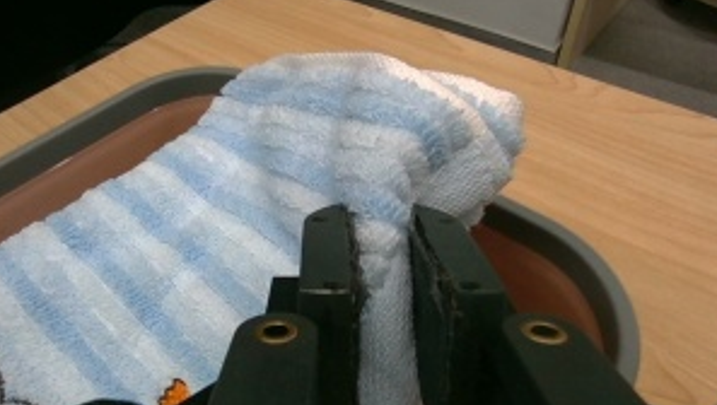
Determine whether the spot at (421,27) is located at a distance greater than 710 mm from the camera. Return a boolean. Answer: False
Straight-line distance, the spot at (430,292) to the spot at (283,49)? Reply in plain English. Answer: It comes to 331 mm.
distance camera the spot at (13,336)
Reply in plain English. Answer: Around 103 mm.
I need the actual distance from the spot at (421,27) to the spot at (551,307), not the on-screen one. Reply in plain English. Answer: They're about 297 mm apart.
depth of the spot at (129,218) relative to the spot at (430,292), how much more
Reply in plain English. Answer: 52 mm, approximately.
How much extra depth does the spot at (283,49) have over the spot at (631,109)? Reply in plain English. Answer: The spot at (283,49) is farther by 58 mm.
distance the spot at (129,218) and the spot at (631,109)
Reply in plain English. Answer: Around 300 mm.
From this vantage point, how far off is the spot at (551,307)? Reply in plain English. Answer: The depth is 151 mm.
